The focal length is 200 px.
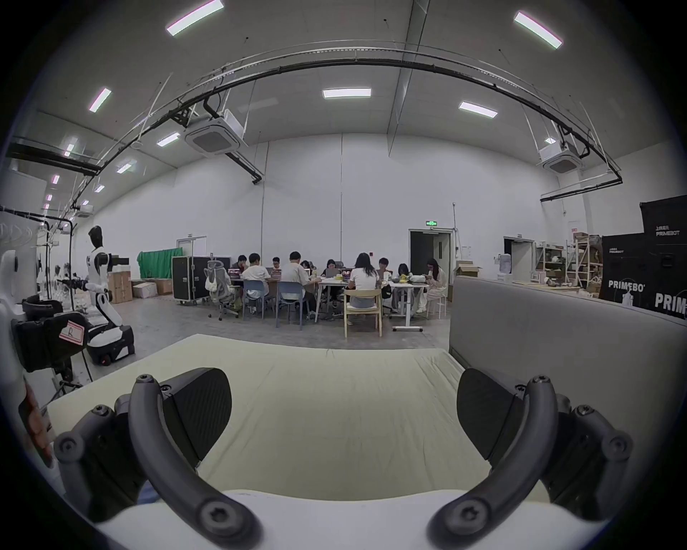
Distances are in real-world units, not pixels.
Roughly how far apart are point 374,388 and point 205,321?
12.006ft

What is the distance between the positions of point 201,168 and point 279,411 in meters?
8.98

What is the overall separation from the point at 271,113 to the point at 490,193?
758.0 centimetres

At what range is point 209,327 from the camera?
115.74 inches

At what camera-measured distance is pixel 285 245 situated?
609.5 cm

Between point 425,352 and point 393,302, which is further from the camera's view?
point 393,302

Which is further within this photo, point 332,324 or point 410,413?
point 332,324

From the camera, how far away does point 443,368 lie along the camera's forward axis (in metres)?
0.98

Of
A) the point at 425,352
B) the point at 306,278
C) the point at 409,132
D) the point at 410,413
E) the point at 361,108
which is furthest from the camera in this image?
the point at 409,132

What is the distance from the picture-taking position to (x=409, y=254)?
19.469ft

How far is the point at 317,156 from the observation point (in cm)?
585.9

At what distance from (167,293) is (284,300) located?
583.8cm

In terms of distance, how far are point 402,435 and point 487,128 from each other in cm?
772.9

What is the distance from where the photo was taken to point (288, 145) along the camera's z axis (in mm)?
5872

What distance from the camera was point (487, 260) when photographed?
5810mm

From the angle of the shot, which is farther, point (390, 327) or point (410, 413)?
point (390, 327)

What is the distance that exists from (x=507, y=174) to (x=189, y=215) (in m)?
12.33

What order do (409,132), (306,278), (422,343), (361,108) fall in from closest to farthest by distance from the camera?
1. (422,343)
2. (306,278)
3. (361,108)
4. (409,132)

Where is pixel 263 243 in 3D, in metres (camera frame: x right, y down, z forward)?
(-2.543, -1.026, 6.130)

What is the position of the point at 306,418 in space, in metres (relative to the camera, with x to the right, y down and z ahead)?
(-0.141, 0.544, 0.649)

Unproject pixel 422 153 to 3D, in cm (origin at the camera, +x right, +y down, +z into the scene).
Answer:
(260.9, -403.3, 566.3)

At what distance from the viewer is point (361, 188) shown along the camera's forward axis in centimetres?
586.3

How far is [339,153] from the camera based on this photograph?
19.091 ft
